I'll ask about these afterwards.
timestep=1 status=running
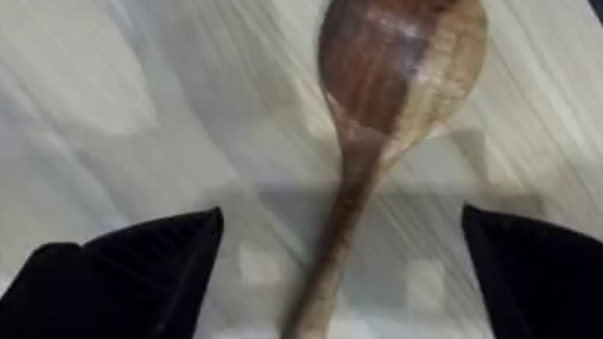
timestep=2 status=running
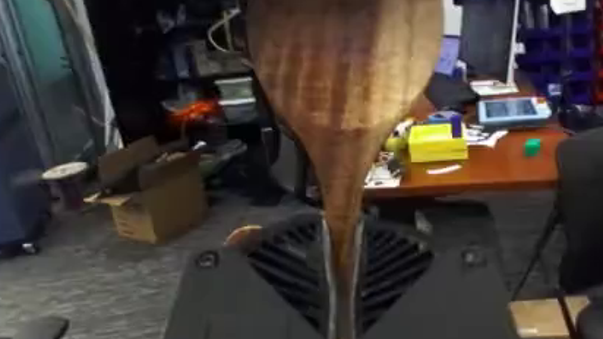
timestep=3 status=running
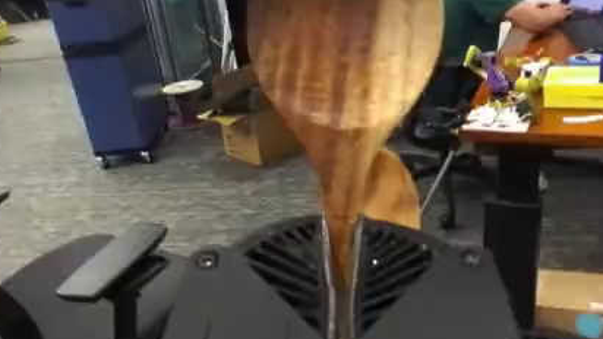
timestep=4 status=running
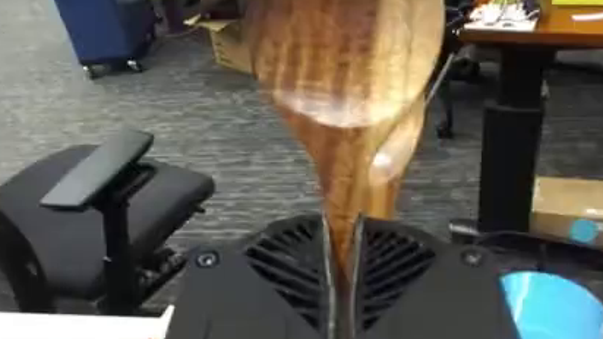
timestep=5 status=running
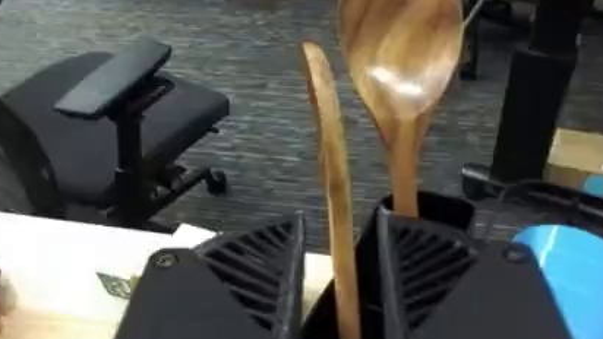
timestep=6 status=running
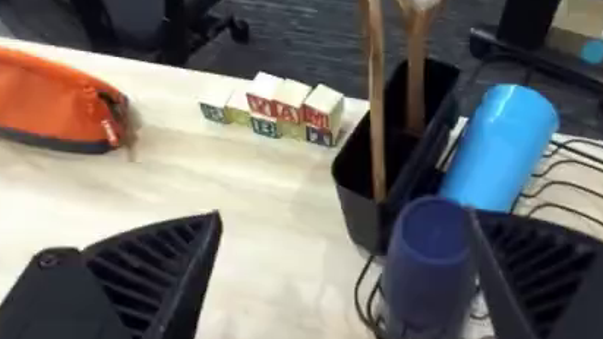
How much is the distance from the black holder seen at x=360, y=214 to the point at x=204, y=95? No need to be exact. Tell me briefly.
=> Estimated: 0.26 meters.
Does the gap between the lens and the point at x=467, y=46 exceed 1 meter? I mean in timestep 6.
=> yes
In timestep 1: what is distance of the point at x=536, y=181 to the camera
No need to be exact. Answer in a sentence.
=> It's 0.24 meters away.
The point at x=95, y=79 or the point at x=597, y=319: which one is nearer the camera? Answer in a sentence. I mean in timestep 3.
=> The point at x=597, y=319 is nearer.
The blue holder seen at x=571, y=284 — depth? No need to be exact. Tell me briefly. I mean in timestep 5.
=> 0.29 meters from the camera.
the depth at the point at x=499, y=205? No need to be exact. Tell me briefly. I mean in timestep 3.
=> 1.44 meters from the camera.
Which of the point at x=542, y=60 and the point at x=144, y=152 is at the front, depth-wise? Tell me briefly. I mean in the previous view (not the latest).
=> The point at x=144, y=152, it seems.
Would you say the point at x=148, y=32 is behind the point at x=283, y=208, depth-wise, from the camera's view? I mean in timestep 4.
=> yes
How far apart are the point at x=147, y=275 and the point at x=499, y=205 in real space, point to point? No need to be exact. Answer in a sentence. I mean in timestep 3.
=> That's roughly 0.94 meters.
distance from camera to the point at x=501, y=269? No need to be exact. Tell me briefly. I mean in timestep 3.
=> 1.53 meters, roughly.
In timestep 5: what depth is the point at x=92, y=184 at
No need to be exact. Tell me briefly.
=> 1.09 meters or so.
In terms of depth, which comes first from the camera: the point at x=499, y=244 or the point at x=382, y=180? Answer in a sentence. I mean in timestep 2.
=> The point at x=382, y=180 is closer to the camera.
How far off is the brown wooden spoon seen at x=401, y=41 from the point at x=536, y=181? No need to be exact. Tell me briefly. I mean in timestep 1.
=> Close to 0.09 meters.
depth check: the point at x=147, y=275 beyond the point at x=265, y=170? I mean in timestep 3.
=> no
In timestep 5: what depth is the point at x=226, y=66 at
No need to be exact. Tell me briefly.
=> Estimated at 2.43 meters.
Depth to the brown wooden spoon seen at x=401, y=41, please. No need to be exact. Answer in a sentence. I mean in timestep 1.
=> I'd estimate 0.22 meters.
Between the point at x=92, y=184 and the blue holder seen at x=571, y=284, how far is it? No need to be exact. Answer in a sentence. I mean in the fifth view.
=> The distance is about 0.98 meters.
